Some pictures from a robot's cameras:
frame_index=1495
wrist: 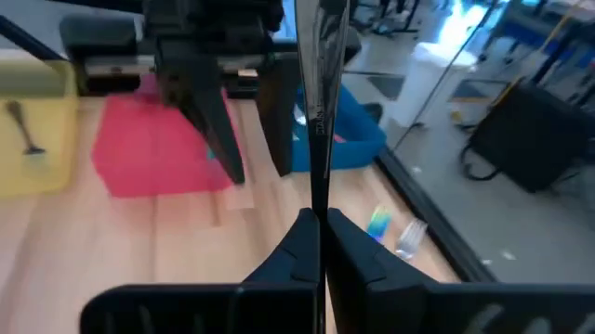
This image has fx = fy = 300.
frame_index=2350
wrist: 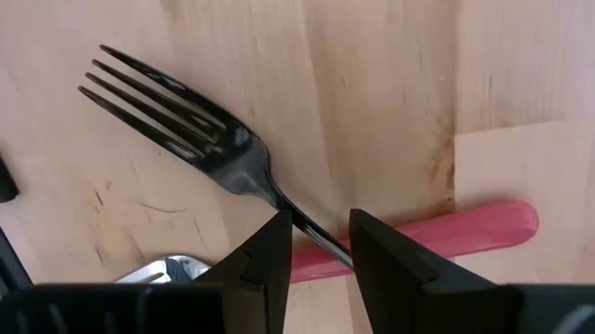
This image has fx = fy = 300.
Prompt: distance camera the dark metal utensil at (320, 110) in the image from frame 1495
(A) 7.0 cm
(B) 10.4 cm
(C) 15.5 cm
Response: (B) 10.4 cm

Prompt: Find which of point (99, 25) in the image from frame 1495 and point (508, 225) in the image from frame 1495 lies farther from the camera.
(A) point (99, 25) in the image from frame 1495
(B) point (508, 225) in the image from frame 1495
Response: (B) point (508, 225) in the image from frame 1495

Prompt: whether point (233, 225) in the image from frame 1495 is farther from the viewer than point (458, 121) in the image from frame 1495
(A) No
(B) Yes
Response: (A) No

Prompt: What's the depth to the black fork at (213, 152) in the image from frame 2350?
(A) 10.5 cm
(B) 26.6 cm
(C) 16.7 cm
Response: (A) 10.5 cm

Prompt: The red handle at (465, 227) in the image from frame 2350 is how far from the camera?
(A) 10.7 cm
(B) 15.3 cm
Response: (A) 10.7 cm

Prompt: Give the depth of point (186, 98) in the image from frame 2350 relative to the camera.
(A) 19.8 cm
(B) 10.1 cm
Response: (B) 10.1 cm

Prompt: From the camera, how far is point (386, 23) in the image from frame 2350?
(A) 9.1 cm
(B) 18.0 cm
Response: (A) 9.1 cm

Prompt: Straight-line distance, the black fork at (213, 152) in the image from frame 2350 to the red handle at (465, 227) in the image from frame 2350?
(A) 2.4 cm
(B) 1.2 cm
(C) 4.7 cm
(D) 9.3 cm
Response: (D) 9.3 cm

